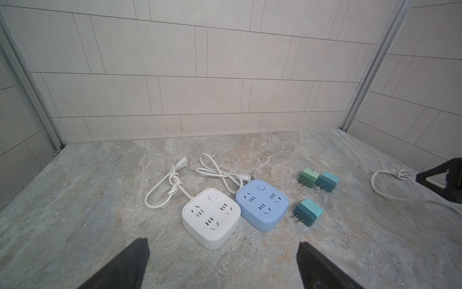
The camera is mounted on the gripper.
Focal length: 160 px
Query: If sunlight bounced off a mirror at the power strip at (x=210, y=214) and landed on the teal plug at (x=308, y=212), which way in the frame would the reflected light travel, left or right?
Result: right
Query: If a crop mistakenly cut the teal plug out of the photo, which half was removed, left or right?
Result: right
